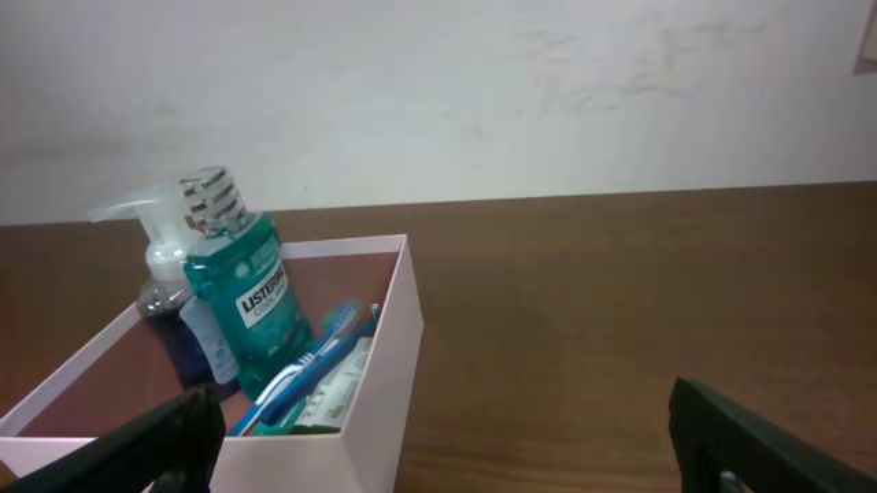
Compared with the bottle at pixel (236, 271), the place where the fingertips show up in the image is lower.
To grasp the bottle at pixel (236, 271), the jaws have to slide left.
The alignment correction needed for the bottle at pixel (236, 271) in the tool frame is 0.13 m to the left and 0.07 m down.
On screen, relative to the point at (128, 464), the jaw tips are higher.
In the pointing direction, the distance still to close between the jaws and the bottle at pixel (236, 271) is 0.19 m.
